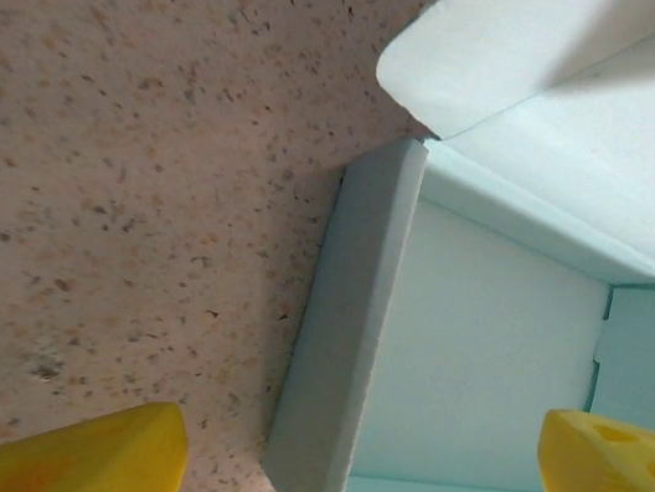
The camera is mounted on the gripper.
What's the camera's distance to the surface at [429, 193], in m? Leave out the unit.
0.166
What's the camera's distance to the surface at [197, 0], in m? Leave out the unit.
0.141
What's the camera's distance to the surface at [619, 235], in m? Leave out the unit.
0.161
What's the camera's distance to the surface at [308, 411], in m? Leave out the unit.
0.131
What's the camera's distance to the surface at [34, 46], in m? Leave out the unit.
0.124
